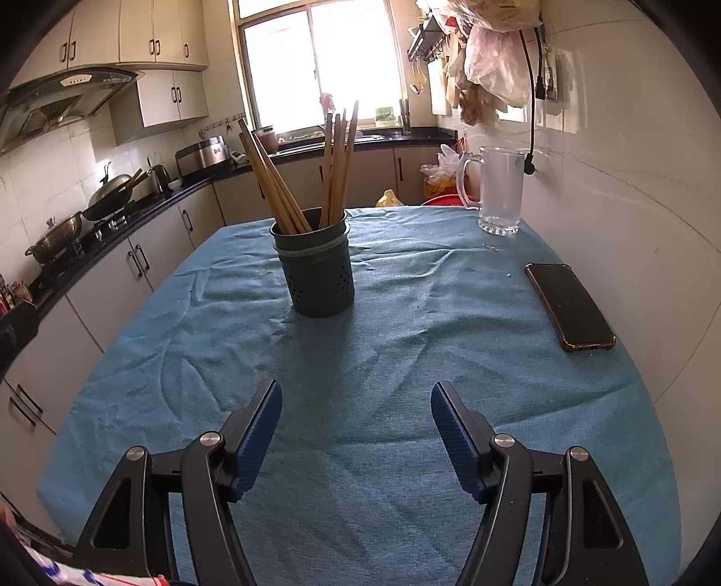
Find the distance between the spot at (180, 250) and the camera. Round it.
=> Maybe 119 cm.
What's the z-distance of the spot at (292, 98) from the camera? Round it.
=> 158 cm, roughly.
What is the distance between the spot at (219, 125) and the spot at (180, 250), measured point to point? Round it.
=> 123 cm or so.
